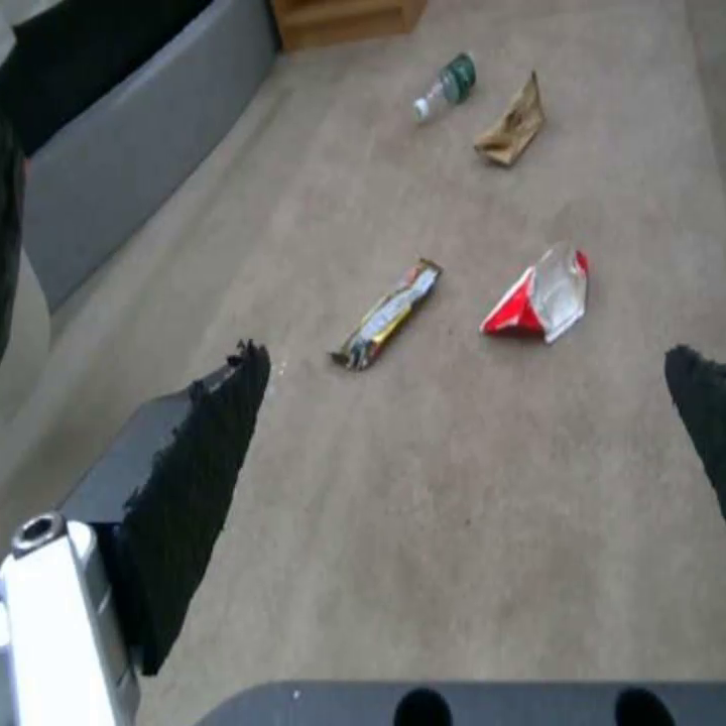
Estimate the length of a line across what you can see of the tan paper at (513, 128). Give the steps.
Physical span ≈ 15.0 cm
Endpoints: (488, 158), (540, 97)
Span in the image = √((540 - 488)² + (158 - 97)²) = 80 px
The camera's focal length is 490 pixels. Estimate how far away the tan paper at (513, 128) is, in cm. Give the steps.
Distance from the camera = focal length · physical span / span in the image = 490 · 15.0 / 80 = 91.9 cm
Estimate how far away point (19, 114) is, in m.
0.842
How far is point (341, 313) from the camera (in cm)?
75.0
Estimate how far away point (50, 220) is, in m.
0.887
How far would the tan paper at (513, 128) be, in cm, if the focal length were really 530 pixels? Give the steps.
Distance from the camera = focal length · physical span / span in the image = 530 · 15.0 / 80 = 99.4 cm
